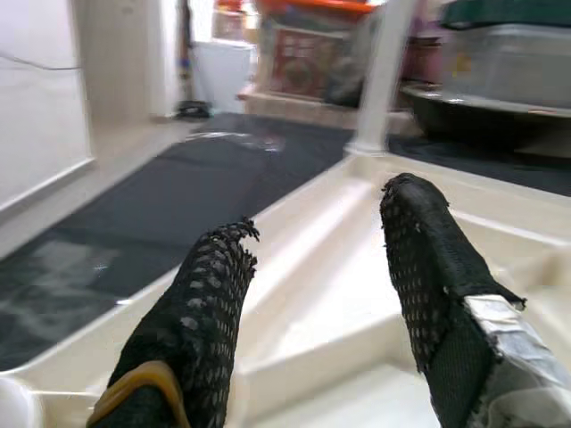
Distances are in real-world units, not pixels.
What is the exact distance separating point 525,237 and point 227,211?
25.1 cm

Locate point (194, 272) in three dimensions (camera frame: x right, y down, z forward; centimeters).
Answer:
(-1.9, 1.3, 7.3)

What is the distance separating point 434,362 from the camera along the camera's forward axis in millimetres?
65

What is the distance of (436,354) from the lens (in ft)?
0.21

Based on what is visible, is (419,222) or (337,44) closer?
(419,222)

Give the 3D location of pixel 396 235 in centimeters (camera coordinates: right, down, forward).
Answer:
(2.6, 0.6, 8.5)

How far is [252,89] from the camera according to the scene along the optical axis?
111.1 cm

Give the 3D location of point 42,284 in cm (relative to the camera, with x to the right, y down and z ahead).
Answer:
(-15.2, 4.7, 22.3)

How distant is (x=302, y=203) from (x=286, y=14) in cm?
88.3

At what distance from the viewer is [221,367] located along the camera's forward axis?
0.07m

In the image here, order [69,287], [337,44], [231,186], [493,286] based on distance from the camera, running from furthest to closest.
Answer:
[337,44]
[231,186]
[69,287]
[493,286]

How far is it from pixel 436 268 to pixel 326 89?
1055 mm

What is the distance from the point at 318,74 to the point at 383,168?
2.330 ft

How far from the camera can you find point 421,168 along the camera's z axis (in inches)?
16.72

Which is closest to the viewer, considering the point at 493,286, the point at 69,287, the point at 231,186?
the point at 493,286

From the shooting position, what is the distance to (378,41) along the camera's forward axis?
16.09 inches

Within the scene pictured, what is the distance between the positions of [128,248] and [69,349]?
11.0cm

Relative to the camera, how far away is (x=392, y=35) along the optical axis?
40.0 cm

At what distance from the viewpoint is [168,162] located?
1.462 ft

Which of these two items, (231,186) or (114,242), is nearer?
(114,242)

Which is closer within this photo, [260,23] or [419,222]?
[419,222]

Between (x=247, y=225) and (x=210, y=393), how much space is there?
0.157ft

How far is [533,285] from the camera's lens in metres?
0.25
